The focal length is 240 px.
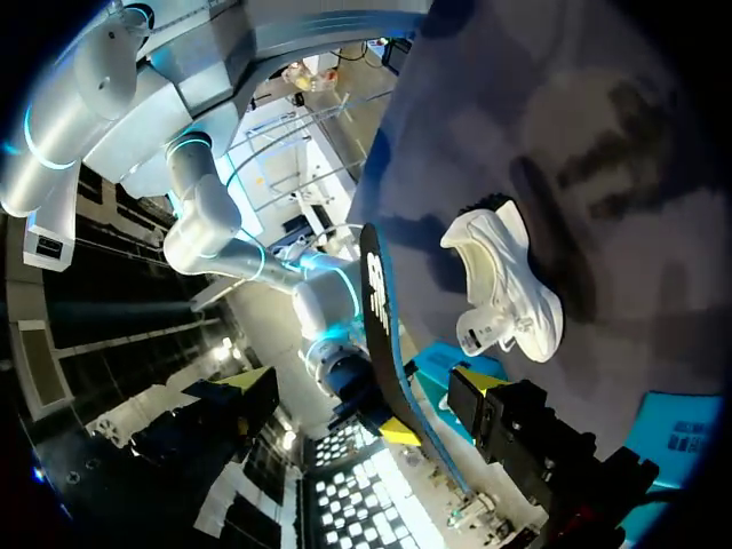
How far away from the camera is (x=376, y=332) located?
0.582ft

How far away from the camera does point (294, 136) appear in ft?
9.35

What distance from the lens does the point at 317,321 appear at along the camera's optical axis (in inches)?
16.26

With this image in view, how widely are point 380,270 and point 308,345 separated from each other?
13.02 inches

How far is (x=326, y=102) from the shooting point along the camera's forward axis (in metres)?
2.15

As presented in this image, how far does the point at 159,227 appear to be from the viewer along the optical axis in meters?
5.02

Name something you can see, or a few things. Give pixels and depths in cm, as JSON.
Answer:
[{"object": "insole", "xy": [378, 310], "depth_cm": 17.1}]

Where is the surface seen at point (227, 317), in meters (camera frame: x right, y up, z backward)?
(-4.344, -1.177, -6.740)

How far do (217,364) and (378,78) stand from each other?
25.062ft

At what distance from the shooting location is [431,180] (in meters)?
0.45

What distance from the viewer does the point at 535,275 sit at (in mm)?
320

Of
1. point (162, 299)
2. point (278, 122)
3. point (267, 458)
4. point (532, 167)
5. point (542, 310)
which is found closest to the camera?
point (532, 167)

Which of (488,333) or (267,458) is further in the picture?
(267,458)

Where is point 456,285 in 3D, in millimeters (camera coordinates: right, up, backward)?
(228, -13, -566)

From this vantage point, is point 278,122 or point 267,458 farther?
point 267,458

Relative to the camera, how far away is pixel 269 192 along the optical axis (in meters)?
3.78

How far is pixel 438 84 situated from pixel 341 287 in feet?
1.27

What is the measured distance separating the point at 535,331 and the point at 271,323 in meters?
7.60
